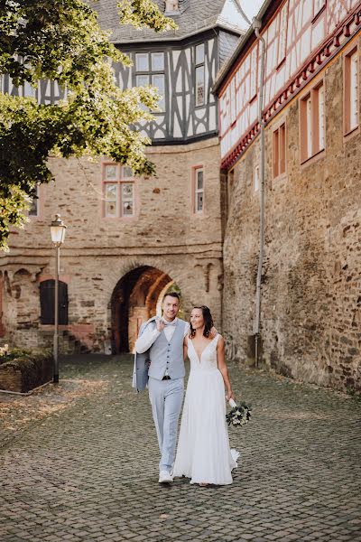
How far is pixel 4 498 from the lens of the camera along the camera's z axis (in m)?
5.48

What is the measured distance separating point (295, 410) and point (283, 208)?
20.5ft

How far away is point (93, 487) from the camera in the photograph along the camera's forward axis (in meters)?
5.80

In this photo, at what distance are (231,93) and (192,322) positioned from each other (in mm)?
15001

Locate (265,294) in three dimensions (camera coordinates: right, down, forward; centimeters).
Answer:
(202, 55, 1641)

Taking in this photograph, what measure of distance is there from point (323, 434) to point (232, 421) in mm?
2360

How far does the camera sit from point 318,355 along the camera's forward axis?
40.9 feet

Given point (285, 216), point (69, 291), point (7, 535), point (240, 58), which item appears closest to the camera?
point (7, 535)

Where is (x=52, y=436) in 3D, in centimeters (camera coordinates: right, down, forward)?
(-152, 197, 826)

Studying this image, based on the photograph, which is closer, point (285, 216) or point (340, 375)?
point (340, 375)

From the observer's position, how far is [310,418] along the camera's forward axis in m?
8.98

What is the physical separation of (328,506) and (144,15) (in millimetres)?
10257

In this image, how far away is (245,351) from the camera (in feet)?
59.4

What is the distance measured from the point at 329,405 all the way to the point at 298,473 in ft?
13.5

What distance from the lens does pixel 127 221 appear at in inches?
892

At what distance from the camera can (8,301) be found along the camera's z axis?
906 inches

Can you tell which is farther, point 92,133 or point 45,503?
point 92,133

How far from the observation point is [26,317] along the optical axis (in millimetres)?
22812

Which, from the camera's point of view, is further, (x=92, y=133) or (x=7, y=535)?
(x=92, y=133)

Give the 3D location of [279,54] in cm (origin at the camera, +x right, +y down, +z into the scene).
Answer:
(217, -475, 1522)

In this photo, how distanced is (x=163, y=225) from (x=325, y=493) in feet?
57.1

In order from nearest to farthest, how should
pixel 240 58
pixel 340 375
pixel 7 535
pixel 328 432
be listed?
1. pixel 7 535
2. pixel 328 432
3. pixel 340 375
4. pixel 240 58

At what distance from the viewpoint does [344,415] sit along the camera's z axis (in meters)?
9.02
